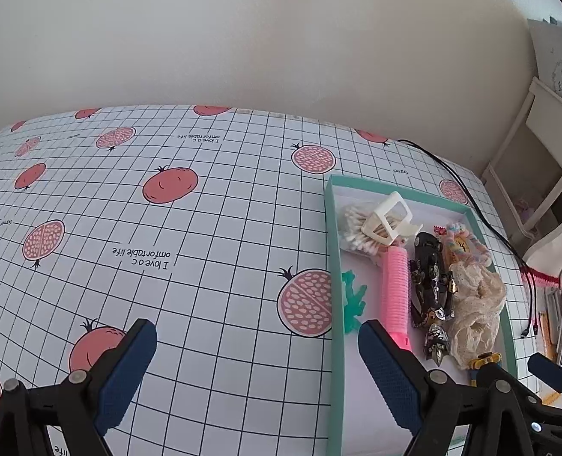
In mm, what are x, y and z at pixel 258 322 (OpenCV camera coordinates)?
(-19, 81, 216)

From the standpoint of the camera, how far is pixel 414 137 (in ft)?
1.68

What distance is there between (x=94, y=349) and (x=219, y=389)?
11.9cm

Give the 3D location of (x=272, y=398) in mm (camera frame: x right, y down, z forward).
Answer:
(-4, 134, 176)

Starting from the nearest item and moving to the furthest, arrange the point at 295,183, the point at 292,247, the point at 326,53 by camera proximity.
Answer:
1. the point at 292,247
2. the point at 295,183
3. the point at 326,53

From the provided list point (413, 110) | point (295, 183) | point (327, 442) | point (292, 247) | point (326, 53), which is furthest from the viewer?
point (413, 110)

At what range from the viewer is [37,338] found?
15.7 cm

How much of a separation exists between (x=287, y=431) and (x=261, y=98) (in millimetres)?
542

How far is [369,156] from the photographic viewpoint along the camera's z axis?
0.40 m

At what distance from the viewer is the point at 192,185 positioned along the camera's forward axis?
307 millimetres

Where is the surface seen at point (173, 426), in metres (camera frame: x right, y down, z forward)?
(-0.080, 0.153, 0.147)

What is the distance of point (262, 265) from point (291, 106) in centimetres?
38.4

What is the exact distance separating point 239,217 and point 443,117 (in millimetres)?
501

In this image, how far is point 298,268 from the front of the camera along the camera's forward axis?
255 mm

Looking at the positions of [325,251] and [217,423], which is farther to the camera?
[325,251]

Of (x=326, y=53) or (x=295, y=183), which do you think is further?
(x=326, y=53)

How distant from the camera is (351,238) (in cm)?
24.6

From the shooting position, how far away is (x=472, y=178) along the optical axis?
44.1cm

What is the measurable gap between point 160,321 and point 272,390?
11.2 cm

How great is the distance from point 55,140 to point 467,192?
2.547 feet

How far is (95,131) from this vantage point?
373 mm

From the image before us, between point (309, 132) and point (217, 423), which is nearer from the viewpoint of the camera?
point (217, 423)

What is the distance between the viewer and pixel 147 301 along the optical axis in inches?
8.25
